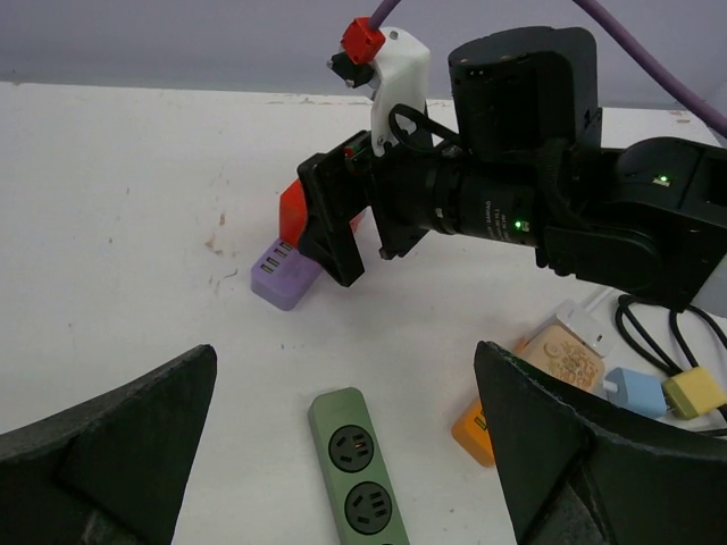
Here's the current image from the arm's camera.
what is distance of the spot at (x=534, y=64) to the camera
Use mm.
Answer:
~205 millimeters
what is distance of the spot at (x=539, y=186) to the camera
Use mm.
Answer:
~229 millimeters
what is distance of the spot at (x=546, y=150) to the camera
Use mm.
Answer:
~222 millimeters
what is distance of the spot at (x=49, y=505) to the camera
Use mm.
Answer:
~68 millimeters
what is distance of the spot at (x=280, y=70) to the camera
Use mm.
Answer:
~596 millimeters
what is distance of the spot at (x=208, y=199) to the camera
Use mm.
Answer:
~475 millimeters
